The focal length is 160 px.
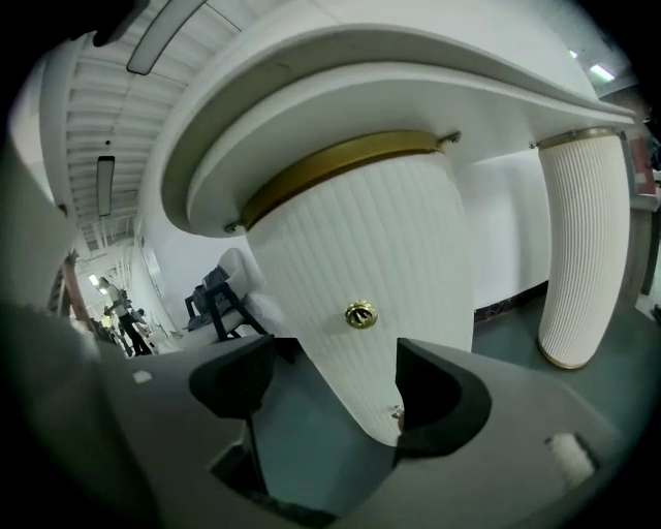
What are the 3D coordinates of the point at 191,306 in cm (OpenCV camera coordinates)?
(-90.1, 29.0, 76.3)

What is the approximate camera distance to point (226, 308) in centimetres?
82.2

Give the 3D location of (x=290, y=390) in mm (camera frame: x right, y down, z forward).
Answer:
(-218, 667, 648)

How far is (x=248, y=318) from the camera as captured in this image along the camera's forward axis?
2.221 ft

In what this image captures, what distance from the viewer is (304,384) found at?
66.5 centimetres

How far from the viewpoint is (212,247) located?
0.945m

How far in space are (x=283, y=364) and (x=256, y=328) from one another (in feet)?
1.110

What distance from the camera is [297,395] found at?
611 millimetres

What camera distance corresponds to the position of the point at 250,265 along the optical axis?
2.875 feet

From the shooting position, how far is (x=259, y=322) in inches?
37.65

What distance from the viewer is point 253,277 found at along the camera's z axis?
2.945 ft

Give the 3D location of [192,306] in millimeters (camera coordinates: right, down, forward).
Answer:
(-929, 301, 796)

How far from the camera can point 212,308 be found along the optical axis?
0.540 metres
